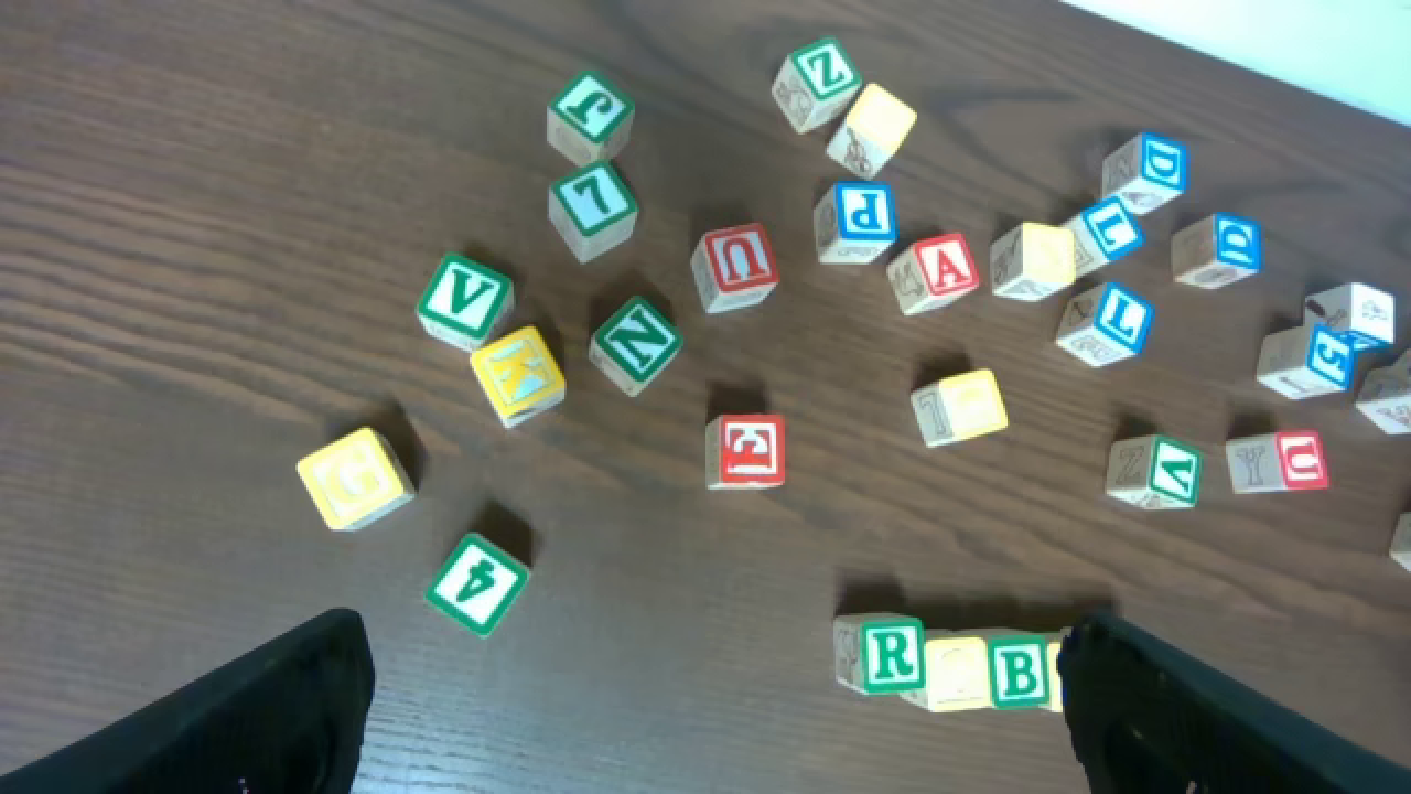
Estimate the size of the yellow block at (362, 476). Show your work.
Actual span ≈ 3.2 cm
Edges: (316, 502), (395, 459)
Span in the image = sqrt((395 - 316)^2 + (502 - 459)^2) = 90 px
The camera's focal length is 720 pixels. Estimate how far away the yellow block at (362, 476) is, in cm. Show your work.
Distance from the camera = focal length * actual span / span in the image = 720 * 3.2 / 90 = 25.6 cm
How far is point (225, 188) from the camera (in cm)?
31.4
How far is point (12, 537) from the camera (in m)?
0.272
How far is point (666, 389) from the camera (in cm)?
34.0
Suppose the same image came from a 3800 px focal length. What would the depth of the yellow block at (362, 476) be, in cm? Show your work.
Distance from the camera = focal length * actual span / span in the image = 3800 * 3.2 / 90 = 135.1 cm
